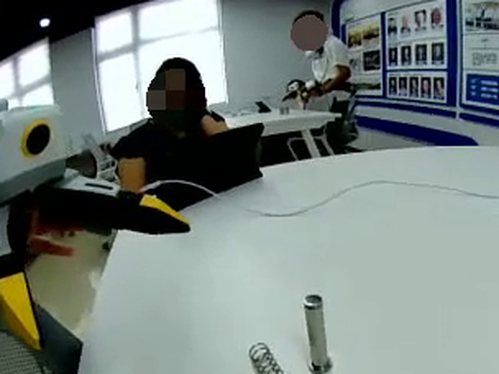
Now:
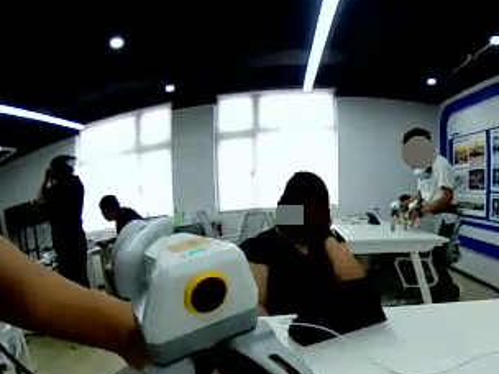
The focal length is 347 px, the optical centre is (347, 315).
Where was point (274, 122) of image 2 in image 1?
[156, 32]
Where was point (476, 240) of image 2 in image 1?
[374, 118]
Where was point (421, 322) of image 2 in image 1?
[300, 173]
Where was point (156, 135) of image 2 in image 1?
[35, 73]
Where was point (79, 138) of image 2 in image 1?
out of view
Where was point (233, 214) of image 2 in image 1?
[120, 131]
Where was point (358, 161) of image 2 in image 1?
[245, 56]
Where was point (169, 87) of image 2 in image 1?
[45, 22]
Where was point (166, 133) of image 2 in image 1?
[45, 68]
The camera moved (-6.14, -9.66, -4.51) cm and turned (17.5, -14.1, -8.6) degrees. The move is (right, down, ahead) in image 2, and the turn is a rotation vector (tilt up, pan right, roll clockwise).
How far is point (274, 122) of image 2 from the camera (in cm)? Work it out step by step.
Match in image 1: (156, 32)
Lens distortion: too large to triangulate
Depth ≈ 404.4 cm
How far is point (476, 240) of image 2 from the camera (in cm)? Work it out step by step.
Match in image 1: (374, 118)
Lens distortion: too large to triangulate
Depth ≈ 399.3 cm
